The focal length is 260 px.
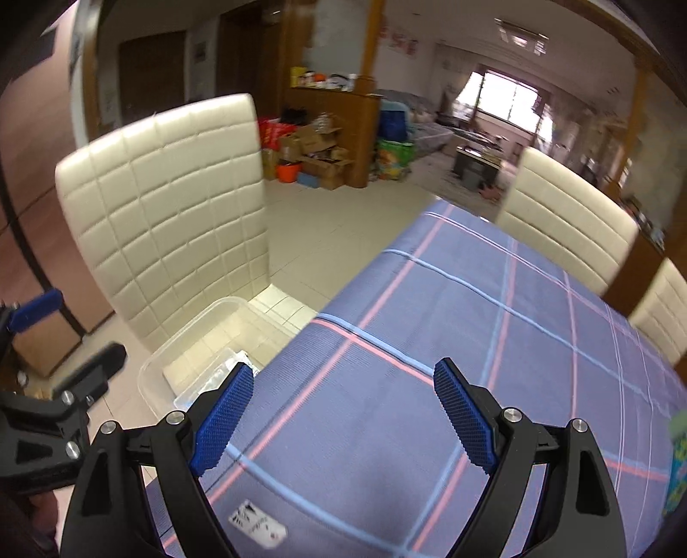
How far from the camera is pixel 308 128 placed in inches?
72.38

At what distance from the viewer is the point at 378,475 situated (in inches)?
7.01

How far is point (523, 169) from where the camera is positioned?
47.8 centimetres

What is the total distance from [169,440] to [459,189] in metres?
3.187

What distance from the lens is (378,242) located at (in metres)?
1.706

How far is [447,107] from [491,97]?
3.427 ft

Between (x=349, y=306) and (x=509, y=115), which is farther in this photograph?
(x=509, y=115)

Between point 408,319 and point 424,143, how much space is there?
349.7 cm

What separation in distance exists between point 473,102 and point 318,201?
480.2cm

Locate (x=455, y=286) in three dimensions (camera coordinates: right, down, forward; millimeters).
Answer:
(155, -7, 344)

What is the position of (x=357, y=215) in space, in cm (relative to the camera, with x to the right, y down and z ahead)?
(10.3, -57.4, 191.6)

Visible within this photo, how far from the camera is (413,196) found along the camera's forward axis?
2293mm

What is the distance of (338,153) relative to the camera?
2.001m

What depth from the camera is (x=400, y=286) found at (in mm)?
333

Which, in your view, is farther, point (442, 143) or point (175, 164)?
point (442, 143)

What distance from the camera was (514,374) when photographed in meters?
0.254

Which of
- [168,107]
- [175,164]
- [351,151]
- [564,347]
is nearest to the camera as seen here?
[564,347]

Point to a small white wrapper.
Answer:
(256, 524)
